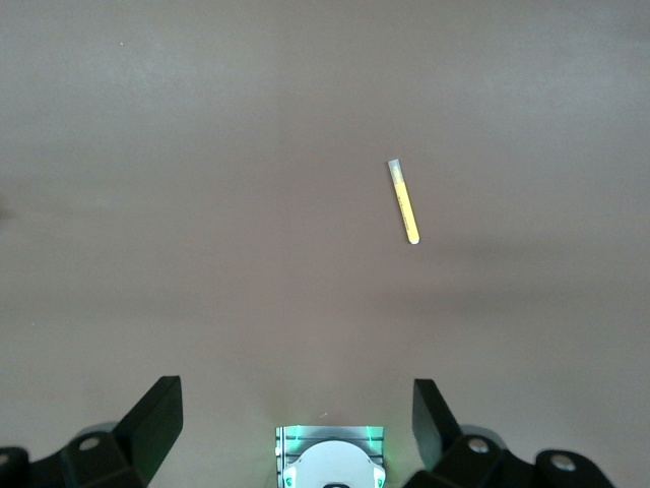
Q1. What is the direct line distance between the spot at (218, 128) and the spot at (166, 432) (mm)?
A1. 502

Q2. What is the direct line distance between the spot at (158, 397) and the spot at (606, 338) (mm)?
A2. 756

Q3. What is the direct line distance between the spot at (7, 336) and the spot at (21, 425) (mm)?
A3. 175

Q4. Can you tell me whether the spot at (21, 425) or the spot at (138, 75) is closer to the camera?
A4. spot at (138, 75)

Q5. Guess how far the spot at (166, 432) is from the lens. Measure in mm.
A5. 135

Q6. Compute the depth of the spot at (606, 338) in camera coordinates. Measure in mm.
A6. 660

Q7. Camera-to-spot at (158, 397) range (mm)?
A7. 131

